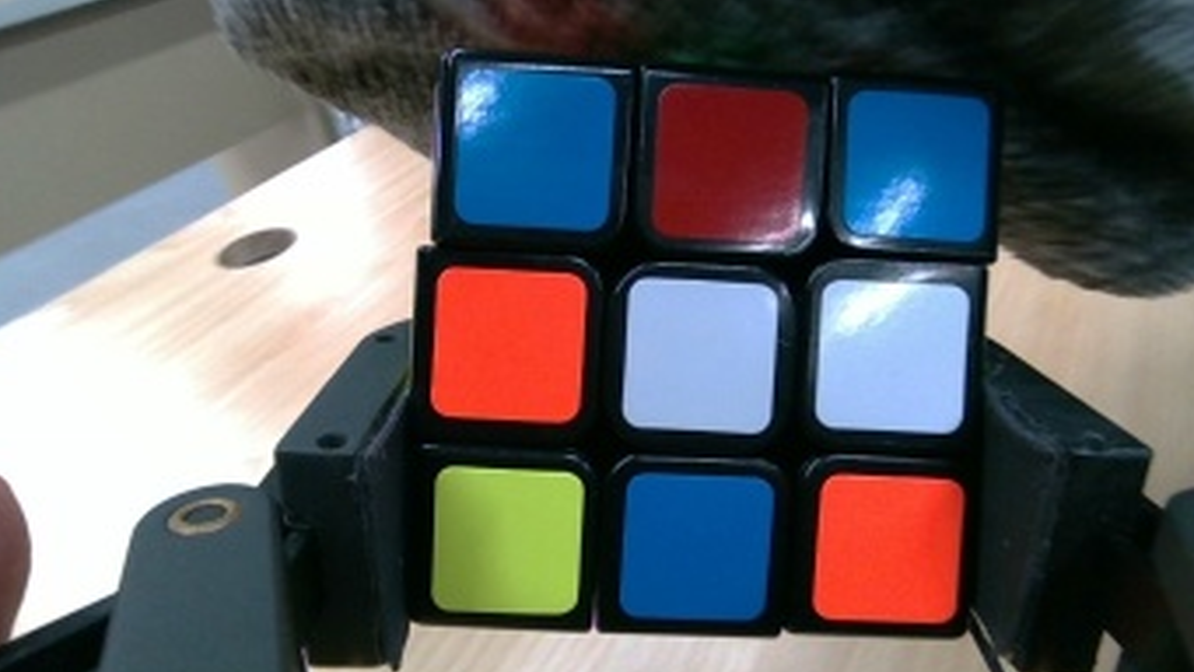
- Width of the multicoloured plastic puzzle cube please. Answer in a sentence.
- The width of the multicoloured plastic puzzle cube is 0.063 m.
